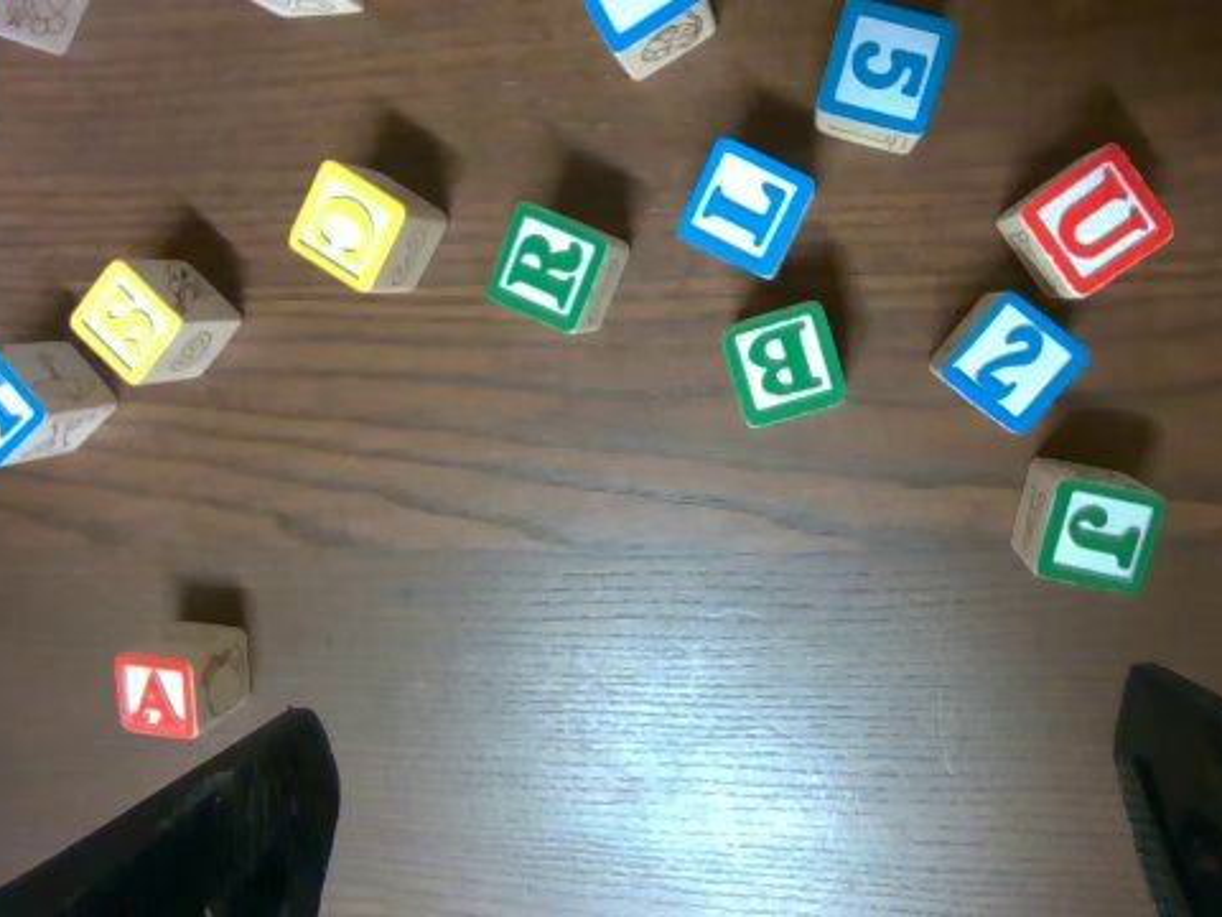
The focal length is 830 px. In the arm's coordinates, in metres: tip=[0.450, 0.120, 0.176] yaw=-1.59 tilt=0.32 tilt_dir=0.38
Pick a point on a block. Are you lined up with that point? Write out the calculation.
Block: pixel (1006, 360)
Going straight down, the gripper lands at: (771, 487)
Offset right in the picture ≈ 0.066 m
Offset up in the picture ≈ 0.043 m
Picture right, in the arm's axes = (cos(yaw), sin(yaw)) = (cos(-1.59), sin(-1.59)) = (-0.019, -1.000)
Picture up, in the arm's axes = (-sin(yaw), cos(yaw)) = (1.000, -0.019)
Move = offset right × picture right + offset up × picture up = 0.066 × (-0.019, -1.000) + 0.043 × (1.000, -0.019) = (0.042, -0.067) m
New position = tip + move = (0.450, 0.120) + (0.042, -0.067) = (0.492, 0.053) m
Length of the move = √(0.042² + (-0.067)²) = 0.079 m
Lined up (within 0.02 m)? 0.079 ≥ 0.02, so no
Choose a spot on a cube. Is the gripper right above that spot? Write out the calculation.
Cube: pixel (1088, 227)
Going straight down, the gripper lands at: (771, 487)
Offset right in the picture ≈ 0.085 m
Offset up in the picture ≈ 0.079 m
Picture right, in the arm's axes = (cos(yaw), sin(yaw)) = (cos(-1.59), sin(-1.59)) = (-0.019, -1.000)
Picture up, in the arm's axes = (-sin(yaw), cos(yaw)) = (1.000, -0.019)
Move = offset right × picture right + offset up × picture up = 0.085 × (-0.019, -1.000) + 0.079 × (1.000, -0.019) = (0.077, -0.087) m
New position = tip + move = (0.450, 0.120) + (0.077, -0.087) = (0.527, 0.033) m
Length of the move = √(0.077² + (-0.087)²) = 0.116 m
Lined up (within 0.02 m)? 0.116 ≥ 0.02, so no
